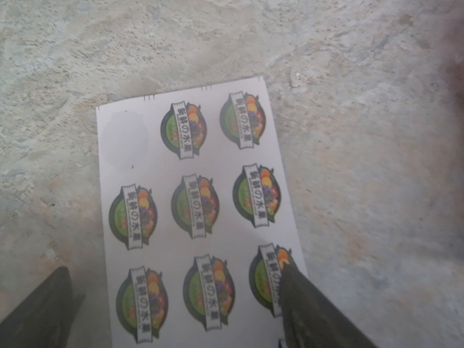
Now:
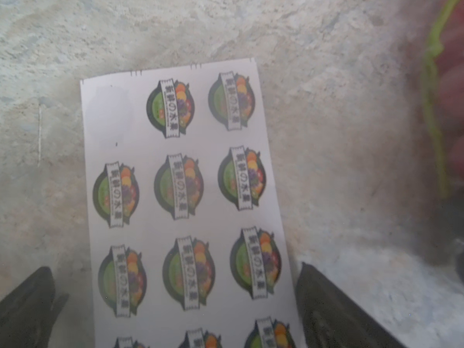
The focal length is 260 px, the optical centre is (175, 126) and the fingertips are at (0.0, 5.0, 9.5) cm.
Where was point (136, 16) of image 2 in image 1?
[199, 28]
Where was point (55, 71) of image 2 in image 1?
[123, 71]
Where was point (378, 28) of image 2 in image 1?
[426, 51]
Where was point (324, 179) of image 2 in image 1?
[381, 187]
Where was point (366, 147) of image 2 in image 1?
[421, 159]
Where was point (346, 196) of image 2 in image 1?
[404, 205]
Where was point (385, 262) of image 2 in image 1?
[448, 274]
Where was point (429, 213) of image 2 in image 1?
out of view
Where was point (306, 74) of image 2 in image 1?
[359, 88]
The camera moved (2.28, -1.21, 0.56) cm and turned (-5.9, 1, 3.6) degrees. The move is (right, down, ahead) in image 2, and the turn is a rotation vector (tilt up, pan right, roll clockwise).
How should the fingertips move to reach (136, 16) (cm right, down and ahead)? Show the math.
In image 1: (199, 28)
Lens distortion: small
Without the rotation = (199, 28) rotated by (5.9, -1, -3.6) degrees = (188, -5)
Shift in x = 188 - 136 = 52 px
Pixels from centre = 188 - 175 = 13 px
Depth = (focal length · move right - pixels from centre · move ahead) / shift = (260 · 2.28 - 13 · 0.56) / 52 = (592.8 - 7.28) / 52 = 585.52 / 52 = 11.3 cm
Right of the camera ≈ -1.7 cm
Down from the camera ≈ -4.5 cm
Offset = (right, down, depth) - fingertips = (-1.7, -4.5, 11.3) - (0.0, 5.0, 9.5) = (-1.7, -9.5, 1.8) cm
Would closing now pinch that exact spot? no
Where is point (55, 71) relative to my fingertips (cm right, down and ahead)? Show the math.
In image 1: (123, 71)
Lens distortion: small
Without the rotation = (123, 71) rotated by (5.9, -1, -3.6) degrees = (112, 46)
Shift in x = 112 - 55 = 57 px
Pixels from centre = 112 - 175 = -63 px
Depth = (focal length · move right - pixels from centre · move ahead) / shift = (260 · 2.28 - (-63) · 0.56) / 57 = (592.8 - (-35.28)) / 57 = 628.08 / 57 = 11.0 cm
Right of the camera = (x - centre x) · depth / focal length = (55 - 175) · 11.0 / 260 = -5.1 cm
Down from the camera = (y - centre y) · depth / focal length = (71 - 126) · 11.0 / 260 = -2.3 cm
Offset = (right, down, depth) - fingertips = (-5.1, -2.3, 11.0) - (0.0, 5.0, 9.5) = (-5.1, -7.3, 1.5) cm
Would closing now pinch that exact spot? no
